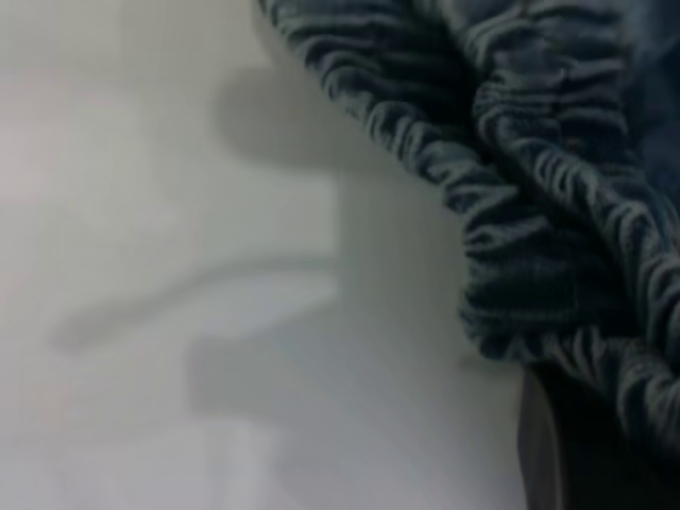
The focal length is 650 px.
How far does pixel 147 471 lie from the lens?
0.568ft

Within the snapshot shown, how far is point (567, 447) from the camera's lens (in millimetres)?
96

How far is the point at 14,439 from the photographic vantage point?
170 millimetres

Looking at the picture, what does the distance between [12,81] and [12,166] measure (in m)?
0.021

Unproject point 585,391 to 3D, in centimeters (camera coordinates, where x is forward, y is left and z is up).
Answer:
(11.4, -4.1, -2.2)

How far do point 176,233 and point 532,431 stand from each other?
10.2cm

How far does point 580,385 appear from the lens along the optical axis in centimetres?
11.6

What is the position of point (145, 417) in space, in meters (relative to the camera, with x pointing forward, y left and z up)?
(0.173, 0.053, -0.041)

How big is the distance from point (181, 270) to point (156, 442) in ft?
0.151

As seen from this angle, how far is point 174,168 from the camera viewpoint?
0.565 feet

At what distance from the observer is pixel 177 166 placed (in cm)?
17.2

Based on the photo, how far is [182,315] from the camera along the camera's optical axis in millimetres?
173

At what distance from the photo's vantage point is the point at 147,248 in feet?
0.564

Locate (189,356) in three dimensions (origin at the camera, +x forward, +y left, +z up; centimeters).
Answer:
(17.3, 4.2, -2.5)

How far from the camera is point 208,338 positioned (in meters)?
0.173
